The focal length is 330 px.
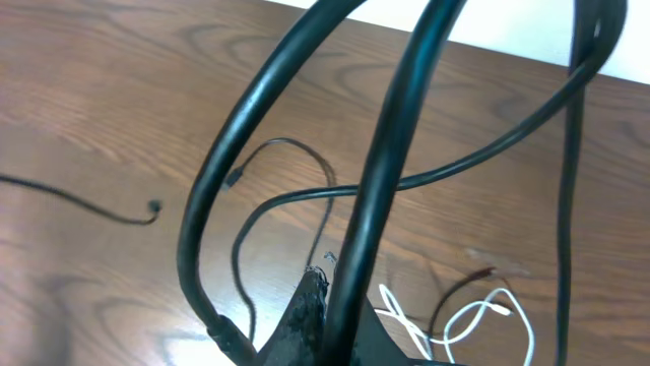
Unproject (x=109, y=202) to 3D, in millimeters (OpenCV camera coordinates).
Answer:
(-344, 35, 530)

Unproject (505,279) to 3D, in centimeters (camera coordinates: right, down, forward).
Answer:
(24.1, 12.8, 43.0)

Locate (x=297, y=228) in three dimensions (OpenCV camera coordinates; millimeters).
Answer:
(-36, 68, 481)

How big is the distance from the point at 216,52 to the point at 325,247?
15.01 inches

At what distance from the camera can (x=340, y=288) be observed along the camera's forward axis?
6.0 centimetres

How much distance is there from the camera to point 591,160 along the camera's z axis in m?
0.449

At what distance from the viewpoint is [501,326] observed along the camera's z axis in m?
0.418

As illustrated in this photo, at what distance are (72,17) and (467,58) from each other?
2.391 ft

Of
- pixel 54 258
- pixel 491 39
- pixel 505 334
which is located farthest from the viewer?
pixel 54 258

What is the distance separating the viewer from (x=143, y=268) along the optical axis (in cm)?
49.7

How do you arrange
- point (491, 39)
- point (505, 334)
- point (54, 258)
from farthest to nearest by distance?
point (54, 258)
point (491, 39)
point (505, 334)

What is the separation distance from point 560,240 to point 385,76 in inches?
13.17

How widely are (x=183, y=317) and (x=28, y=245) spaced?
0.977ft

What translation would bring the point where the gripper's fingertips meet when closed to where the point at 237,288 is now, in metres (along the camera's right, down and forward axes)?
(-0.121, 0.119, 0.378)

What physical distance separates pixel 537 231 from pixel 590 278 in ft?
0.267

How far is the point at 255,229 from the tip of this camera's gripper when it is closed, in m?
0.408

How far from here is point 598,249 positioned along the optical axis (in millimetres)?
423

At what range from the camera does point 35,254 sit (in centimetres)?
52.6

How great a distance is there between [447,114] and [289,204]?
270 millimetres

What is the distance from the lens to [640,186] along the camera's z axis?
434 millimetres

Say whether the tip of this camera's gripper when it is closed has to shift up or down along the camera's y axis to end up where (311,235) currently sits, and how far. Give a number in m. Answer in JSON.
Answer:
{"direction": "down", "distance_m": 0.043}

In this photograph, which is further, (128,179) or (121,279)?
(128,179)

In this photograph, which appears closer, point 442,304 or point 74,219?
point 442,304

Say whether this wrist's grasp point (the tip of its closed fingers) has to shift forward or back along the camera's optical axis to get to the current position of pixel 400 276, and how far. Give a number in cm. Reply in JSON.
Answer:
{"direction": "forward", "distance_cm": 35.3}

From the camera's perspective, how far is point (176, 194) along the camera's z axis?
51.8 centimetres

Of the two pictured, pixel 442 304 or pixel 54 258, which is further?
pixel 54 258

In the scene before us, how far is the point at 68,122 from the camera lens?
1.889ft
